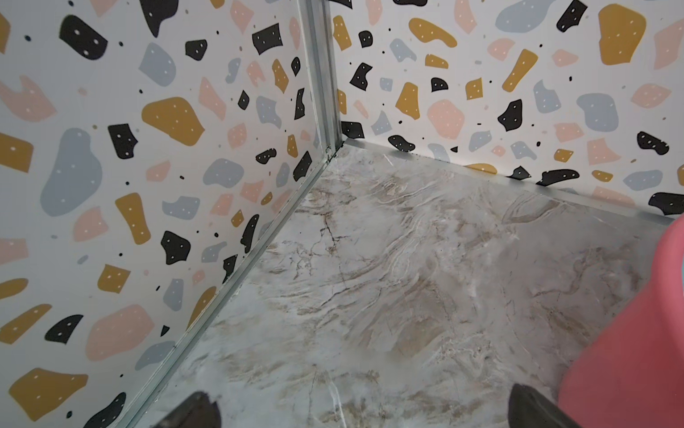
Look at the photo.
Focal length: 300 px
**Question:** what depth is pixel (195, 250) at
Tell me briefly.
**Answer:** Estimated at 0.380 m.

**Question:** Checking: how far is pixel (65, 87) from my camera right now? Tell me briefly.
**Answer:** Roughly 0.242 m.

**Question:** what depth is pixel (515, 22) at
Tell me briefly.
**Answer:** 0.345 m or so.

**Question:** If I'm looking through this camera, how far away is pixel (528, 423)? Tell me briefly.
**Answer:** Looks like 0.077 m.

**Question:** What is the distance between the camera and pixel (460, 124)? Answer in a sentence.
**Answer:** The camera is 0.449 m from pixel (460, 124).

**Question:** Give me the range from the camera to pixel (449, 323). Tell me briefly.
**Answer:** 0.315 m from the camera.

